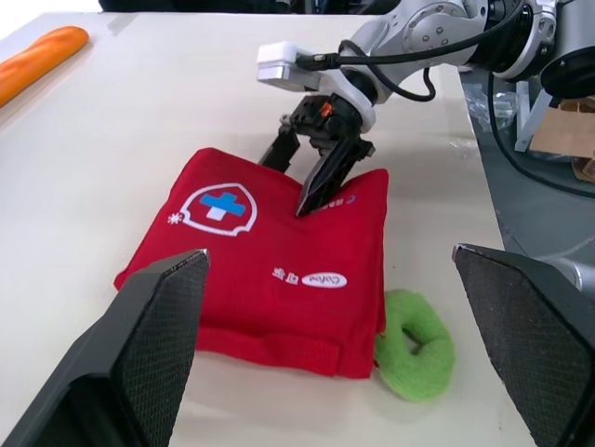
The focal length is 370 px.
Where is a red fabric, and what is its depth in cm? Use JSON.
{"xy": [270, 314], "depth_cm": 21.8}
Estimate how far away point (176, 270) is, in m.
0.082
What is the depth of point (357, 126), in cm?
29.2
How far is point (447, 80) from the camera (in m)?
0.464
